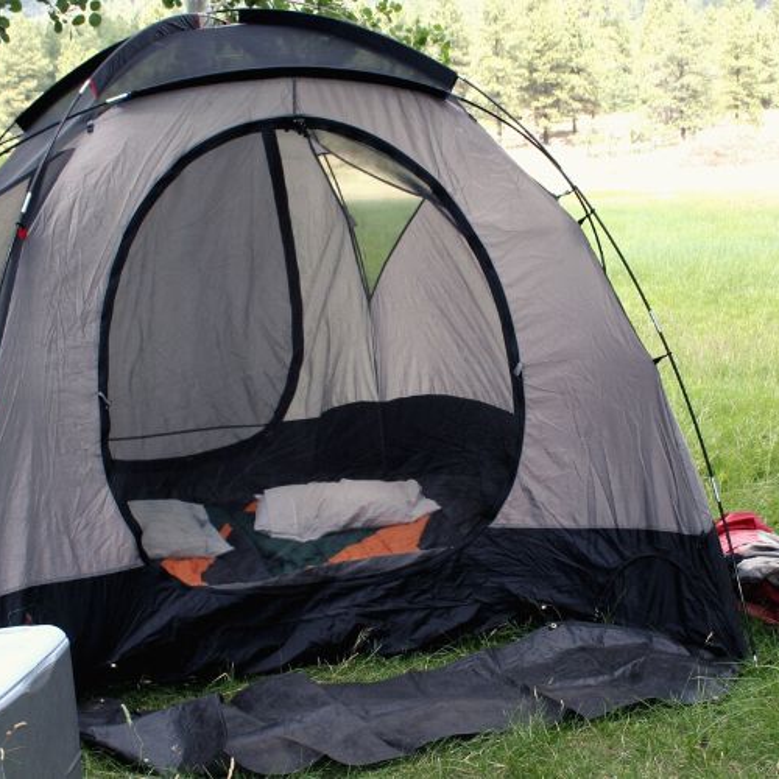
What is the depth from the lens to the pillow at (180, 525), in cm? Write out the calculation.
Edges: (142, 547), (231, 545)
Real span across the view ≈ 34.0 cm
Span in the image = sqrt((231 - 142)^2 + (547 - 545)^2) = 89 px
Focal length ≈ 1090 px
Distance = focal length * real span / span in the image = 1090 * 34.0 / 89 = 416.4 cm
